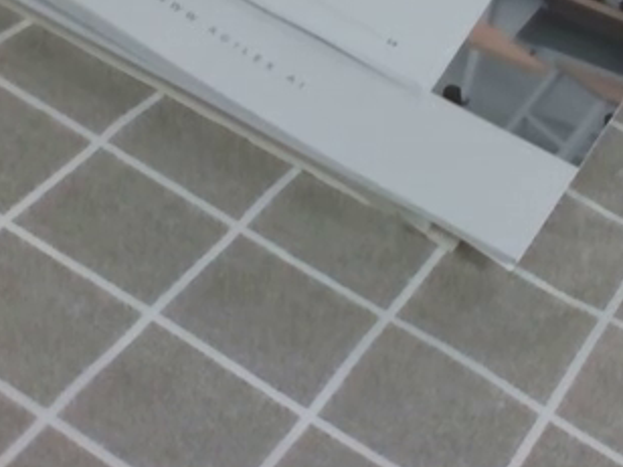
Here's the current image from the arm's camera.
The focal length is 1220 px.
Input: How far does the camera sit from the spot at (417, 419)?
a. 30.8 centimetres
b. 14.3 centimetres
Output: a.
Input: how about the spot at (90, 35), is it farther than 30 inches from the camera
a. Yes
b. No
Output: b.
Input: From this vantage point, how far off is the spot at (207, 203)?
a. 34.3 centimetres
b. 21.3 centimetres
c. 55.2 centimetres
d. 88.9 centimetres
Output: a.
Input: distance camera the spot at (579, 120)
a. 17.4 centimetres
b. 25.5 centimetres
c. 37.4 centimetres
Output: c.
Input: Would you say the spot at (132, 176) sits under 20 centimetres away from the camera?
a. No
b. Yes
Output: a.
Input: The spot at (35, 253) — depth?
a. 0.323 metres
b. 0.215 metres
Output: a.
